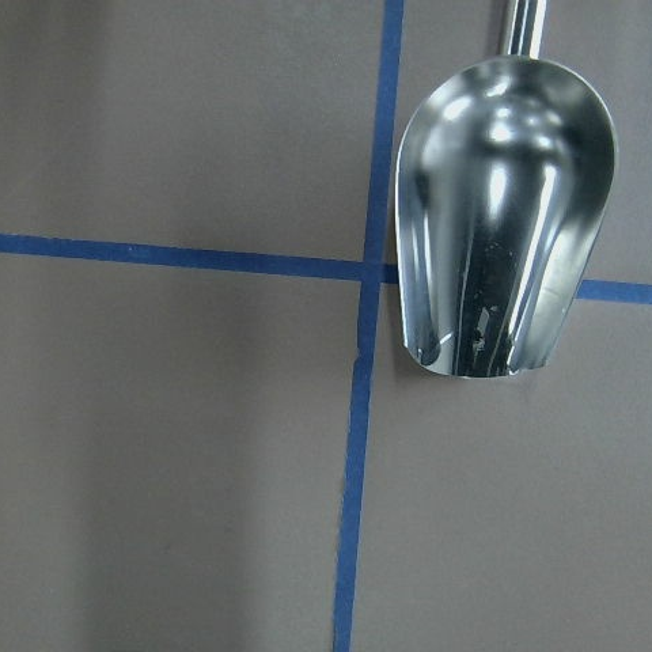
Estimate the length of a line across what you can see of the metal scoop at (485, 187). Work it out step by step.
Real size ~ 9.4 cm
Edge pixels: (397, 183), (608, 193)
Size in the image = sqrt((608 - 397)**2 + (193 - 183)**2) = 211 px
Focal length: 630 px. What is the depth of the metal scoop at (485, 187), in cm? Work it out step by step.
Distance from the camera = focal length * real size / size in the image = 630 * 9.4 / 211 = 28.1 cm
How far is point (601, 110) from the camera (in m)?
0.275
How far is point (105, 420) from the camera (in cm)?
32.9
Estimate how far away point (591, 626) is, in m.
0.318
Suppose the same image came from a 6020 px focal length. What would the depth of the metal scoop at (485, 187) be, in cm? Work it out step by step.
Distance from the camera = focal length * real size / size in the image = 6020 * 9.4 / 211 = 268.2 cm
